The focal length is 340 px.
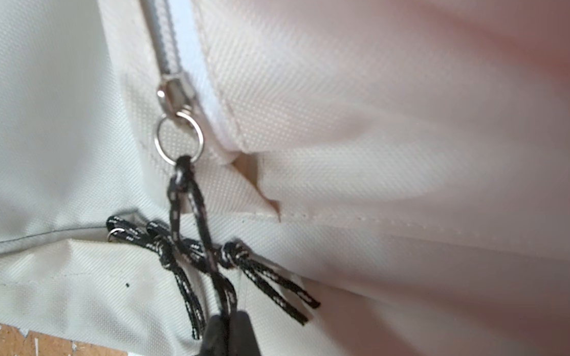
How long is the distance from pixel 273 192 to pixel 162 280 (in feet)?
0.217

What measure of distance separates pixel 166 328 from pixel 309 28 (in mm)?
131

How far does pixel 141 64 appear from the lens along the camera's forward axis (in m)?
0.079

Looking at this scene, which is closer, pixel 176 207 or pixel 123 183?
pixel 176 207

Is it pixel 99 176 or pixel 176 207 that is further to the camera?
pixel 99 176

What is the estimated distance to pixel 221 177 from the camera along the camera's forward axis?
0.100 m

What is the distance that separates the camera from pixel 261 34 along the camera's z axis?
7.0 cm

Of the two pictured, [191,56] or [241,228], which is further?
[241,228]

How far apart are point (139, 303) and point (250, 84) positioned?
113mm

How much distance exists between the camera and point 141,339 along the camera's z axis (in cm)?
15.2

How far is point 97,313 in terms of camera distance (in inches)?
5.87

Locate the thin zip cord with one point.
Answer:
(191, 200)

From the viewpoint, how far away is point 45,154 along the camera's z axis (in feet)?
0.374

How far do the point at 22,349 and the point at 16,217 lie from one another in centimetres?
10.5

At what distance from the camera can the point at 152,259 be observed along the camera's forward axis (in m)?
0.138

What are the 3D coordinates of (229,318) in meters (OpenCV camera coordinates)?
(-0.015, 0.033, 0.092)

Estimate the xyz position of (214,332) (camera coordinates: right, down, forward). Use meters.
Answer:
(-0.018, 0.035, 0.086)

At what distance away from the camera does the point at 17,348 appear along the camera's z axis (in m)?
0.186
